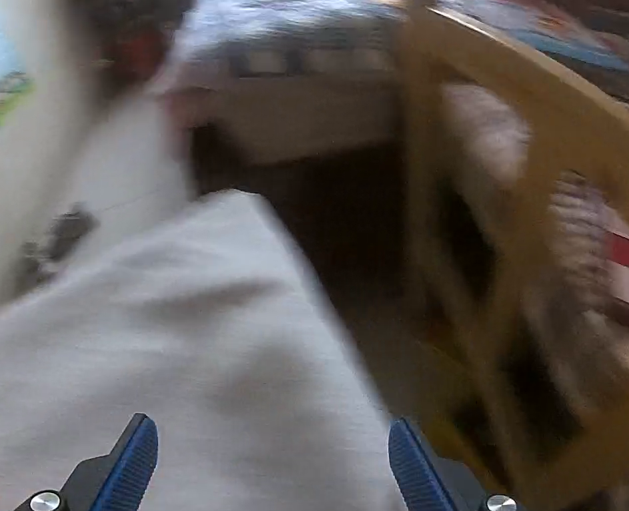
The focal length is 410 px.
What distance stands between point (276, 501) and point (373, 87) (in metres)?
0.440

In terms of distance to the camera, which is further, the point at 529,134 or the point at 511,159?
the point at 511,159

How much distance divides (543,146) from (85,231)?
1.177 metres

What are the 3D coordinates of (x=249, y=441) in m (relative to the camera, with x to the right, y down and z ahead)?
(-0.024, 0.072, 0.146)

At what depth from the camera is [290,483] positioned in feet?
0.433

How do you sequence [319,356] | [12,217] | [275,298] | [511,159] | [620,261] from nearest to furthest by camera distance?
[319,356], [275,298], [620,261], [511,159], [12,217]

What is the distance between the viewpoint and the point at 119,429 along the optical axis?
157 millimetres

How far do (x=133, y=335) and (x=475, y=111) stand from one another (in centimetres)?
33.9

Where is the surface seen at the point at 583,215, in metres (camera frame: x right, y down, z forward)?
(0.191, -0.036, 0.245)

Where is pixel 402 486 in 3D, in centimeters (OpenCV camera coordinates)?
(2.5, 6.1, 9.6)

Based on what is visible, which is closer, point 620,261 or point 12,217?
point 620,261

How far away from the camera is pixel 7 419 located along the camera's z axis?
169 millimetres

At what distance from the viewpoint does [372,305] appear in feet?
2.173

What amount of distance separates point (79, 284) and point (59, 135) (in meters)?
1.574

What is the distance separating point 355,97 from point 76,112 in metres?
1.675

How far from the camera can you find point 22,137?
3.762ft

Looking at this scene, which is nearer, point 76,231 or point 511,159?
point 511,159

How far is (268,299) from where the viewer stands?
0.194 m

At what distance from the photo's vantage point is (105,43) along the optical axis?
198.8 centimetres

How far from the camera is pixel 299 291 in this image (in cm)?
19.5

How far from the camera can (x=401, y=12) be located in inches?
13.09

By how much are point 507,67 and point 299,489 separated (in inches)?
10.01

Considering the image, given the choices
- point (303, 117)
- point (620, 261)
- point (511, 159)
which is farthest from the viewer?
point (303, 117)
